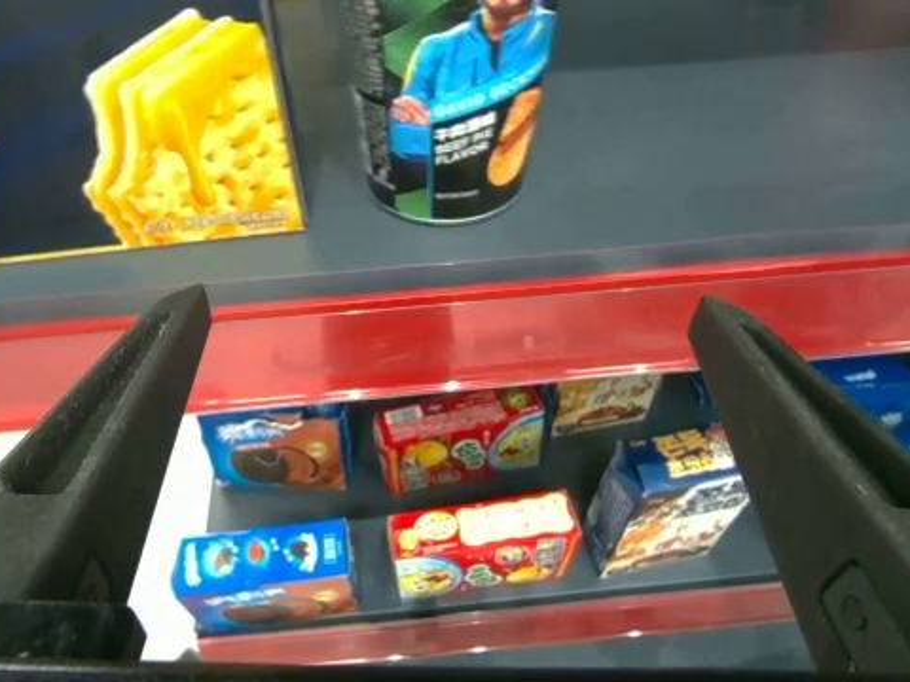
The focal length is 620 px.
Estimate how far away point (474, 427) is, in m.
0.520
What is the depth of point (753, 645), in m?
0.553
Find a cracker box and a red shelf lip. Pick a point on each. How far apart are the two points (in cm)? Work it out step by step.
Cracker box: pixel (503, 540), depth ≈ 46.6 cm
Red shelf lip: pixel (520, 332), depth ≈ 22.6 cm
Offset across the image ≈ 15.5 cm
Depth offset = 46.6 - 22.6 = 24.0 cm
Straight-line distance = √(offset across the image² + depth offset²) = √(15.5² + 24.0²) = 28.6 cm
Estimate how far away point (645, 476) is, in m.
0.423
